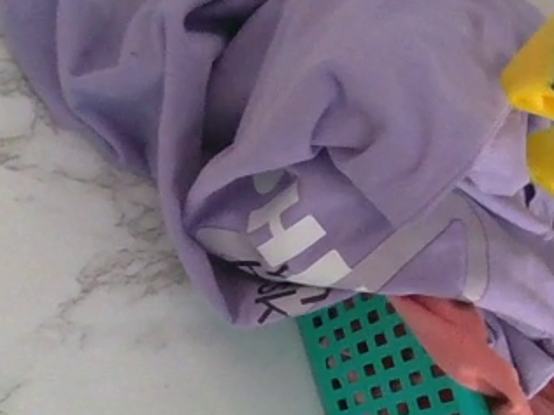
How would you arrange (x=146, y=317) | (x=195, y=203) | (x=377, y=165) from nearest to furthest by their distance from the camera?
(x=377, y=165) < (x=195, y=203) < (x=146, y=317)

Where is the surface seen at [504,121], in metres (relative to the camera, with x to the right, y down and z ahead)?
(0.080, -0.030, 0.241)

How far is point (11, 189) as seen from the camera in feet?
0.916

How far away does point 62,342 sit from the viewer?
0.264 metres

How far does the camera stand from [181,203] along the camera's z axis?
0.281m

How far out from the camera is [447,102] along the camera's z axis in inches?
9.02

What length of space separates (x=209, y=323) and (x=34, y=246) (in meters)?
0.084

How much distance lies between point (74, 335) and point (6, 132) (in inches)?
3.47

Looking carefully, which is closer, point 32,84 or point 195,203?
point 195,203

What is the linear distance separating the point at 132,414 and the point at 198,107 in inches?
4.98

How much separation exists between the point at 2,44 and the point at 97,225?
0.087m

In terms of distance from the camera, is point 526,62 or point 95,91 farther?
point 95,91

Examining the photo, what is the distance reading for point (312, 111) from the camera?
0.768ft

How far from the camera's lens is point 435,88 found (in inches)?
9.05

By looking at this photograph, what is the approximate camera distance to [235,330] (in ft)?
1.060

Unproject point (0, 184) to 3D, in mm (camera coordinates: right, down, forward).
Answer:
(-107, -8, 278)

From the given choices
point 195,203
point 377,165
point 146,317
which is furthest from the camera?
point 146,317

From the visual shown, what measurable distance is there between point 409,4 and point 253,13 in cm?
7.6

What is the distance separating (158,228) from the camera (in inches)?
12.60

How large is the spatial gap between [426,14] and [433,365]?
134 millimetres

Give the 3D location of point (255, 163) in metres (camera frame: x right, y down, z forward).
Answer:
(-0.007, -0.015, 0.242)

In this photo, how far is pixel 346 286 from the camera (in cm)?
25.1
